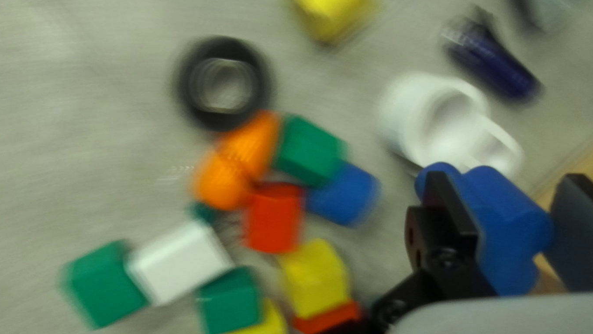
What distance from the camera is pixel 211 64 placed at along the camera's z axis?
0.889ft

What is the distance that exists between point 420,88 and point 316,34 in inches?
3.38

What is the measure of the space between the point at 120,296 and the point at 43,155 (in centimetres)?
9.8

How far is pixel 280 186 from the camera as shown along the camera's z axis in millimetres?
324

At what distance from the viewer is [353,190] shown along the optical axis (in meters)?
0.326

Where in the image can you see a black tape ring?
(222, 83)

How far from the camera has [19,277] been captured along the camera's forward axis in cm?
29.9

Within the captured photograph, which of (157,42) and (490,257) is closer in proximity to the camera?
(490,257)

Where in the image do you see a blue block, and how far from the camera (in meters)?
[501, 229], 0.150 meters

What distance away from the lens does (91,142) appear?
291mm

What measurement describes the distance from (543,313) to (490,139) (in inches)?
11.44

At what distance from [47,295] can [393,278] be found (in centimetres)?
26.8

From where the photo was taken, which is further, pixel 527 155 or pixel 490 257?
pixel 527 155

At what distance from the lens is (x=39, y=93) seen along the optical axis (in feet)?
0.902

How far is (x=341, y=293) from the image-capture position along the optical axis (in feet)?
1.128

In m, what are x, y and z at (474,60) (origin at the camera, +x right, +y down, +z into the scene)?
(0.129, -0.077, 0.339)

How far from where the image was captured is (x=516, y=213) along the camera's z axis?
0.489ft

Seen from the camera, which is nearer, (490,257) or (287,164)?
(490,257)

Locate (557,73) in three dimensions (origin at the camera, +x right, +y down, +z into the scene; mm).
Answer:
(221, -79, 394)
